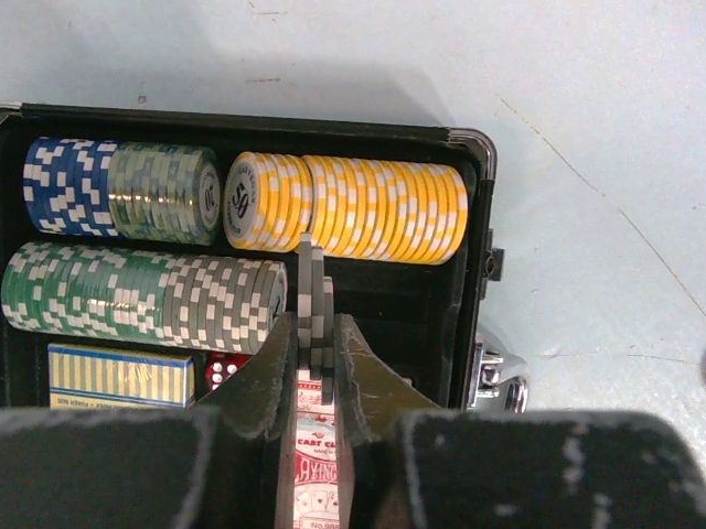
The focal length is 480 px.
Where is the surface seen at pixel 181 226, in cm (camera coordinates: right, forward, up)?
(-6.6, 17.8, 1.5)

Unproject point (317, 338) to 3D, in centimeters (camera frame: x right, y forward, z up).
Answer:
(-1.0, 13.5, -2.1)

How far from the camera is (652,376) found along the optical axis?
22.9 cm

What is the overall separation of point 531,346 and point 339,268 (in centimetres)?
9.9

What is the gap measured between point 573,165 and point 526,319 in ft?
0.236

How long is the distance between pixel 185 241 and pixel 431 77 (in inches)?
5.01

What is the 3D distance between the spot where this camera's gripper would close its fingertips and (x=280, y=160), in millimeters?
71

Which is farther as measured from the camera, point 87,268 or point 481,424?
point 87,268

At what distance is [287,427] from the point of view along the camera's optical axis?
8.9cm

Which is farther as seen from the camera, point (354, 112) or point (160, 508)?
point (354, 112)

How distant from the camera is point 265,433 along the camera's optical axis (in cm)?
6.4

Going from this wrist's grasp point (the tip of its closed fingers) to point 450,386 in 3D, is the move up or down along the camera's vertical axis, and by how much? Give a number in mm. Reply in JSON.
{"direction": "down", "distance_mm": 32}

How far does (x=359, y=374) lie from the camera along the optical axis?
0.307 ft

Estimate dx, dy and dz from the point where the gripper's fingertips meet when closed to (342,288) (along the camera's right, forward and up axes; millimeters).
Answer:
(6, 66, 7)

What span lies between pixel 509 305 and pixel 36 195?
20.6cm

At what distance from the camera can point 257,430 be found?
2.42 inches

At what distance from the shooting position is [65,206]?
0.176 metres

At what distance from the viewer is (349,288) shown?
0.215 m

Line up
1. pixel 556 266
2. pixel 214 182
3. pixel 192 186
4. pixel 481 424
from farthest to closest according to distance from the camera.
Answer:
pixel 556 266 → pixel 214 182 → pixel 192 186 → pixel 481 424

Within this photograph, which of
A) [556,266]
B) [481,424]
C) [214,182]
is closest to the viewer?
[481,424]

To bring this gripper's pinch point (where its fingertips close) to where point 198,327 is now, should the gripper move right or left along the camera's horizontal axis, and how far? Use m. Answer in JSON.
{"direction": "left", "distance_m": 0.049}

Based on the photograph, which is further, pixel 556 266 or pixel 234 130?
pixel 556 266

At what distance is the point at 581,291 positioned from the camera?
22.4 centimetres

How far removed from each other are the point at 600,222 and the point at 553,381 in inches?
3.06

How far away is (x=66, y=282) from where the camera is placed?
0.180 metres

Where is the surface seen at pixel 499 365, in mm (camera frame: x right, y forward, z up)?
(60, 199, -42)

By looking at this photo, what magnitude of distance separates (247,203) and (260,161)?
0.018 m
